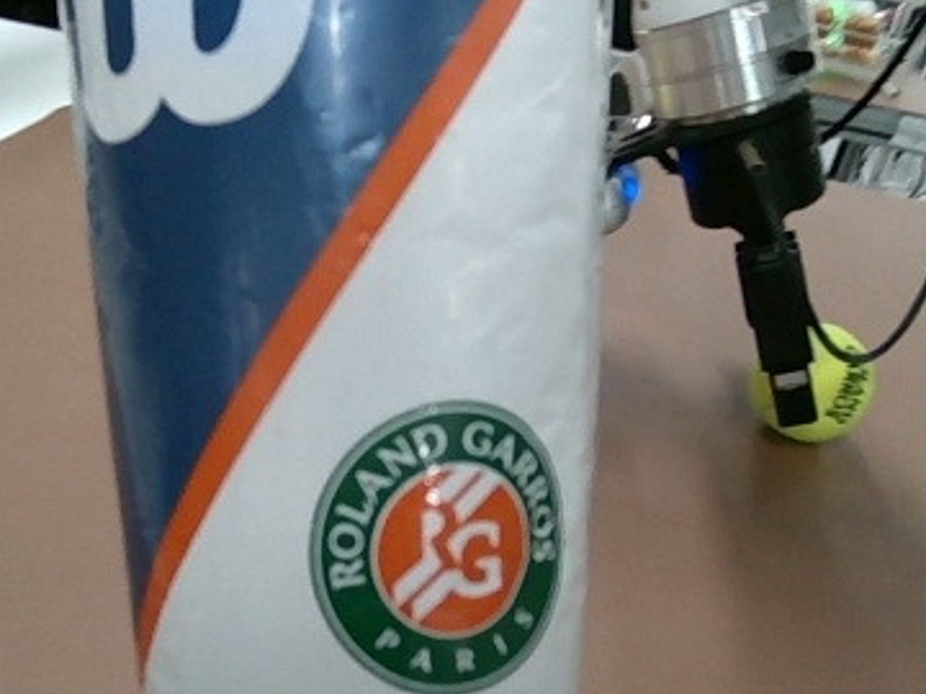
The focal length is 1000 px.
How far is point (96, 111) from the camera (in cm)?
10.6
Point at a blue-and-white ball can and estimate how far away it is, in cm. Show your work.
Pixel: (361, 451)
Edge pixels: (114, 424), (592, 424)
Span in pixels = 592 - 114 = 478 px
Real span ≈ 5.4 cm
Distance = focal length · real span / span in pixels = 1000 · 5.4 / 478 = 11.3 cm
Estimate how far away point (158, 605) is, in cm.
11.2
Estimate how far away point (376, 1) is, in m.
0.10
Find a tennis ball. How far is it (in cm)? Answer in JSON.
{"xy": [821, 386], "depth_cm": 55.5}
